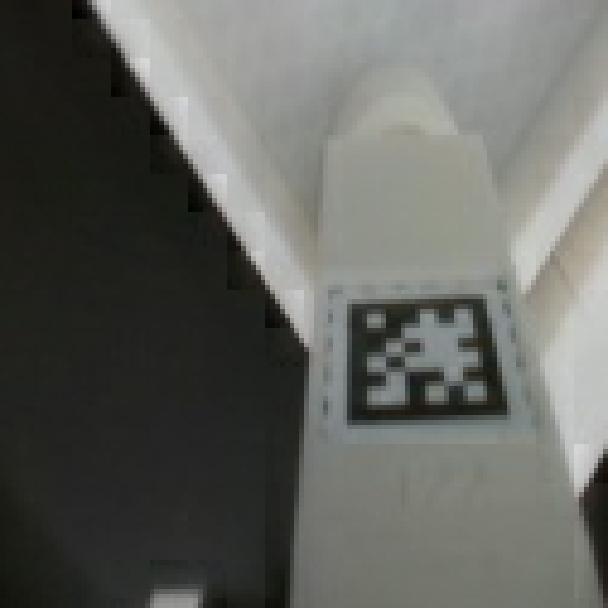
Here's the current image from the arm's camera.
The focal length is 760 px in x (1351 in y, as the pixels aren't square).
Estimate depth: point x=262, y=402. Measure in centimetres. ~20.3 cm
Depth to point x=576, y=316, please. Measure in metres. ~0.167 m
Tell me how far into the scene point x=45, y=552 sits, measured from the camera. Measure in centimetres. ~21.1 cm
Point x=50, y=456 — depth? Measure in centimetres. ~20.6 cm
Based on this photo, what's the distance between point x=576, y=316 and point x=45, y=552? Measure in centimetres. ~14.0 cm
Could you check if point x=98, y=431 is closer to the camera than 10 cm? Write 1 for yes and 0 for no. 0
